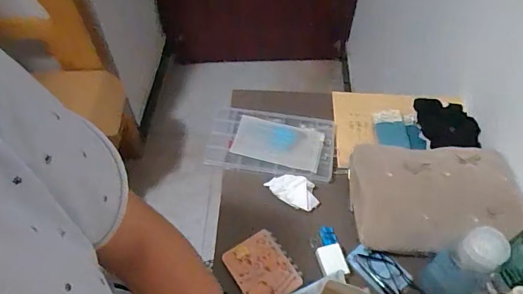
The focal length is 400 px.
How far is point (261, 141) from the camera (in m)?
0.71
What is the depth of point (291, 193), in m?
0.65
